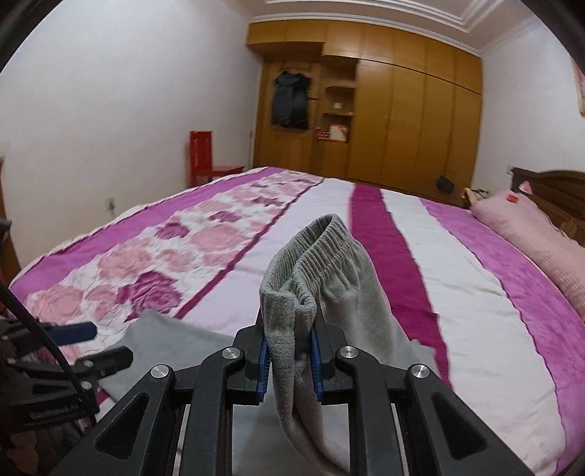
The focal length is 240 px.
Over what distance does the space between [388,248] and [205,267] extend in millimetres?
449

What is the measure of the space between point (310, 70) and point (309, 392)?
361.5 centimetres

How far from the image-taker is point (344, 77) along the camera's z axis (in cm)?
260.2

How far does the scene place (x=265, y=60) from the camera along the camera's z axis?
2.803 m

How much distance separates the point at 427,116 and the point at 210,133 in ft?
7.930

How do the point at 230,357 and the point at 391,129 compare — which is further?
the point at 391,129

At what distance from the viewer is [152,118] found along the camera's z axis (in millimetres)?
1465

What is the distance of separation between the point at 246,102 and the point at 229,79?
0.532 metres

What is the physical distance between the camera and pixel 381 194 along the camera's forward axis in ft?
4.181

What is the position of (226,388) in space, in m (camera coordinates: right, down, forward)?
(-0.021, 0.046, 0.060)

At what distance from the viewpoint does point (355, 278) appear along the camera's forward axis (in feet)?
0.484

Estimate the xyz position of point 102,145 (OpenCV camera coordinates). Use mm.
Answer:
(-1276, -643, 1098)

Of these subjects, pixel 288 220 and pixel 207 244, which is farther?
pixel 288 220

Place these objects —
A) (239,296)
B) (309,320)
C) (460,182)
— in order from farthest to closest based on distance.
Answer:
(460,182) → (239,296) → (309,320)

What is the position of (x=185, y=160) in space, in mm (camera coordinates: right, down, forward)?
(-1030, -756, 2012)

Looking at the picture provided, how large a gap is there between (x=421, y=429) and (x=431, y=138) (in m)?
2.950

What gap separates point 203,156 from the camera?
212.0 centimetres

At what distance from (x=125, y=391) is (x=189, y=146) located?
2.278m

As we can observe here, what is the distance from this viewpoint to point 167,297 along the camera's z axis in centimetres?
31.4

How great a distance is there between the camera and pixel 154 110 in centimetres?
144.8

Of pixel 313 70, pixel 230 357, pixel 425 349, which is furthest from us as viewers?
pixel 313 70

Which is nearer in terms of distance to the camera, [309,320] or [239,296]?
[309,320]

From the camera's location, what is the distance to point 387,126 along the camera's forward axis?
232.2cm
